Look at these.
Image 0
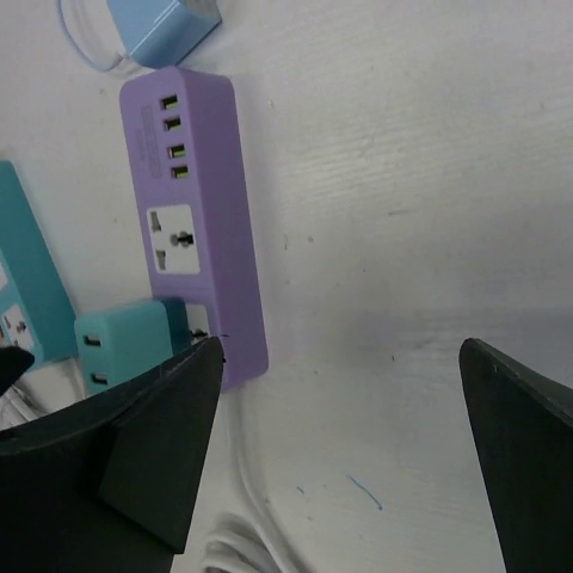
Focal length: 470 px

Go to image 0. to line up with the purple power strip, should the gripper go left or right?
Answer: left
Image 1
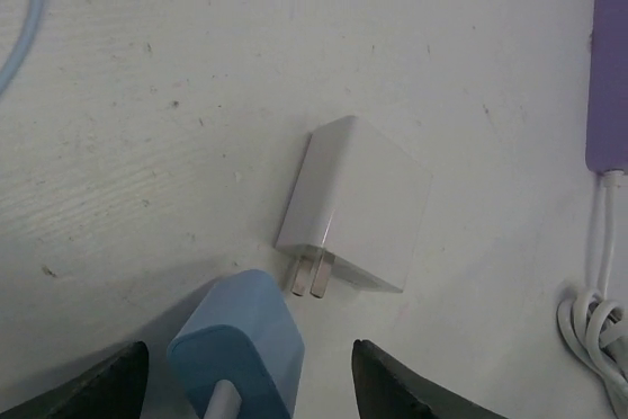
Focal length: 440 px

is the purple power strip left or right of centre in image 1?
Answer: right
